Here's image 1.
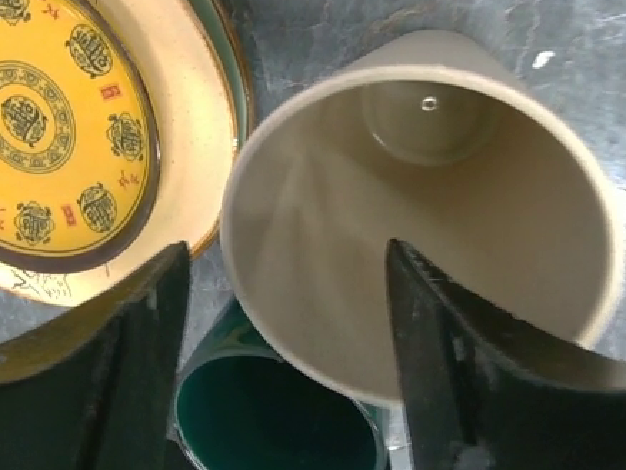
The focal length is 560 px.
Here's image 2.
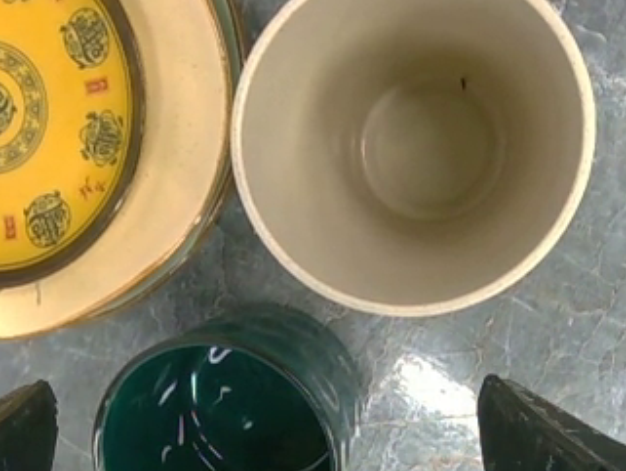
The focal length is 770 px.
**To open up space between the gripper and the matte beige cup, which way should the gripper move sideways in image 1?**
Left

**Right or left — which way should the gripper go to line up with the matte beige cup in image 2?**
Right

